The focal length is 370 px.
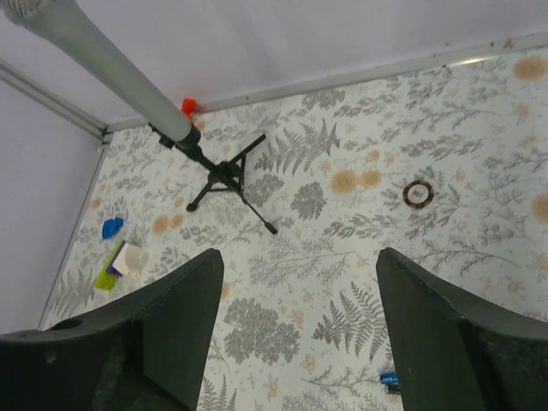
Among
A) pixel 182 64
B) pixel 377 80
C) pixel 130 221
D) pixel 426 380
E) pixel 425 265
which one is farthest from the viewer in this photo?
pixel 130 221

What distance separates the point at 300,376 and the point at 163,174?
0.48m

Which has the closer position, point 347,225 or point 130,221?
point 347,225

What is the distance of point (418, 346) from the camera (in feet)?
0.31

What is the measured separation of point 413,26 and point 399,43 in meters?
0.04

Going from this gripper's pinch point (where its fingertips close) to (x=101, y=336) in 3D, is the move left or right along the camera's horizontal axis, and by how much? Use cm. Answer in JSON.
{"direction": "left", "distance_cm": 4.0}

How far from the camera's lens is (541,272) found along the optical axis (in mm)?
376

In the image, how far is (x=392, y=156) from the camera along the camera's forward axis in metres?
0.52

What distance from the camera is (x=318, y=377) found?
45.2 cm

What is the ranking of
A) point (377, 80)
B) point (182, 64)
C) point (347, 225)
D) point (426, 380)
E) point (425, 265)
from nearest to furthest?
point (426, 380) < point (425, 265) < point (347, 225) < point (377, 80) < point (182, 64)

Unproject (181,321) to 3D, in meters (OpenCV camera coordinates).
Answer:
(-0.025, 0.031, 0.102)

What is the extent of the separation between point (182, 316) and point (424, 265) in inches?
15.76

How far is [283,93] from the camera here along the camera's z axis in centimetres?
68.3

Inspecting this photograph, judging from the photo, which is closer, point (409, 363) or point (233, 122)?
point (409, 363)

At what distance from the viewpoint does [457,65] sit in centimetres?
52.6

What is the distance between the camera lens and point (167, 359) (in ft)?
0.30

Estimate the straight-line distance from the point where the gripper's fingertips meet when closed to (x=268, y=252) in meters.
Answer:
0.41

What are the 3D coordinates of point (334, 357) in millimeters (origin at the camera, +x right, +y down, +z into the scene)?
(75, 189, 452)

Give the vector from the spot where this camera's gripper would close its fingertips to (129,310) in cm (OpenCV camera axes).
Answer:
(-4.3, 0.4, -6.2)

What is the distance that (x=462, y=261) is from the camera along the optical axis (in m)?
0.42

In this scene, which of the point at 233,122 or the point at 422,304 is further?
the point at 233,122

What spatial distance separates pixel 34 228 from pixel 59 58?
0.36 metres

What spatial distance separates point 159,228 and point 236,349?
0.29 meters

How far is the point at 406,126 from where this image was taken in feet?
1.73

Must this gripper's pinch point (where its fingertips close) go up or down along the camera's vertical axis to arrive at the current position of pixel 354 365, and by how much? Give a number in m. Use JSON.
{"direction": "down", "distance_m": 0.173}

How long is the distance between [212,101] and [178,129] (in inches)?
14.87

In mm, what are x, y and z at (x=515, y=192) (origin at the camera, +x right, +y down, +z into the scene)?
(289, -16, 421)
